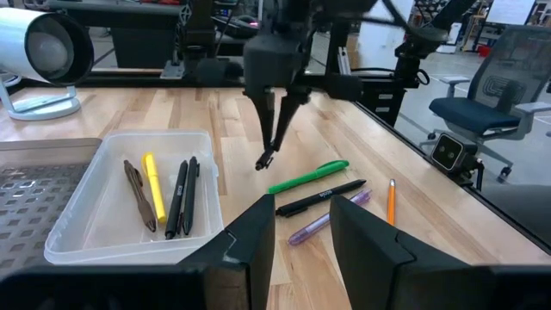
* **L/R offset to the orange pencil near (390, 200):** Right: 129 millimetres.
* **the green pen near (310, 176) lateral offset from jaws:** Right: 34 millimetres.
* **the black pen near (320, 198) left-right offset:** Right: 43 millimetres.
* **the black pen near (320, 198) distance to camera:** 353 millimetres.
